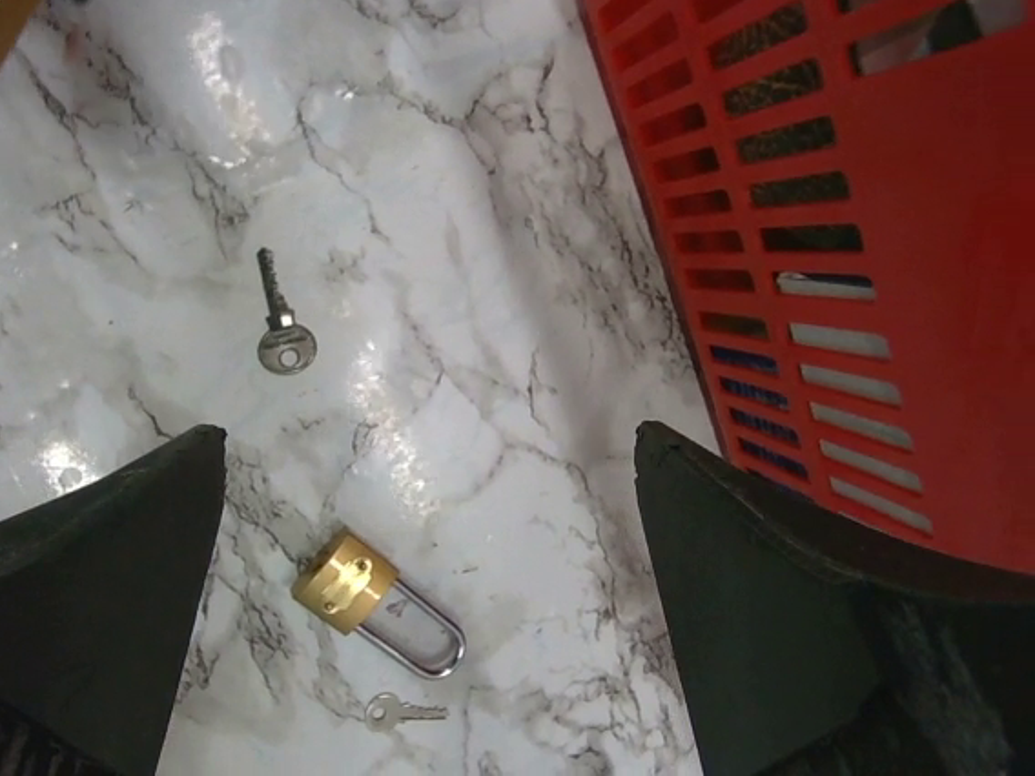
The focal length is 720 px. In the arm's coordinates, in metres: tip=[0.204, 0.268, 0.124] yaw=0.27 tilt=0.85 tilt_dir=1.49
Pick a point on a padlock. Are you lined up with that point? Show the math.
Padlock: pixel (345, 583)
Spot straight below the gripper: (323, 372)
Gap right in the image ≈ 0.004 m
Gap up in the image ≈ -0.075 m
Image right, in the arm's axes = (cos(yaw), sin(yaw)) = (cos(0.27), sin(0.27)) = (0.964, 0.267)
Image up, in the arm's axes = (-sin(yaw), cos(yaw)) = (-0.267, 0.964)
Move = gap right × image right + gap up × image up = 0.004 × (0.964, 0.267) + (-0.075) × (-0.267, 0.964) = (0.024, -0.071) m
New position = tip + move = (0.204, 0.268) + (0.024, -0.071) = (0.228, 0.197) m
Length of the move = √(0.024² + (-0.071)²) = 0.075 m
Lined up (within 0.02 m)? 0.075 ≥ 0.02, so no
